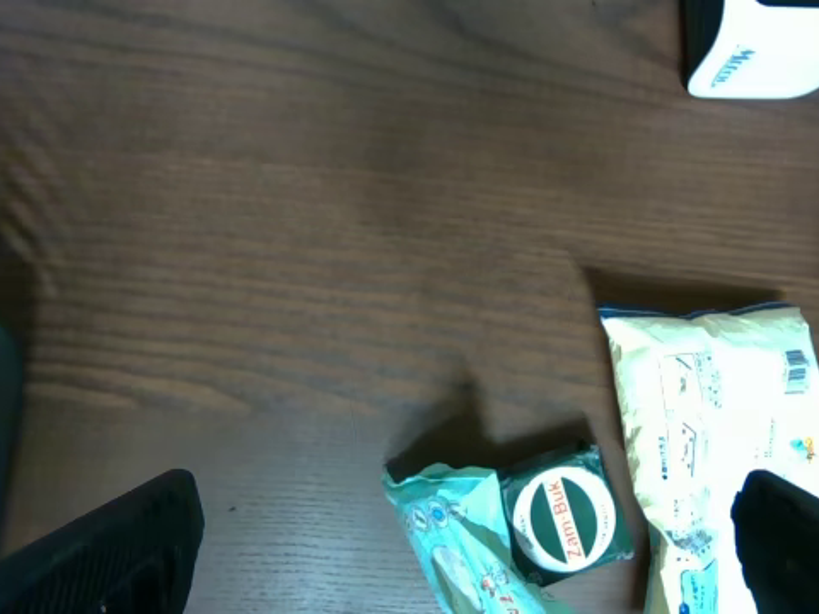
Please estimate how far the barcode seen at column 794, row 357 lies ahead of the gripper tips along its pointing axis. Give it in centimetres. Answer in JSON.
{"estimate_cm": 18.2}
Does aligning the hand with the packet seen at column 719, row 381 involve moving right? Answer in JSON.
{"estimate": true}
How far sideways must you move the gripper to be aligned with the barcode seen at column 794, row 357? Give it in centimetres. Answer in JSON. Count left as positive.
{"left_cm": -17.7}
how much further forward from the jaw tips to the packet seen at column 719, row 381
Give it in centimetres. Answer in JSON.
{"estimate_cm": 16.1}
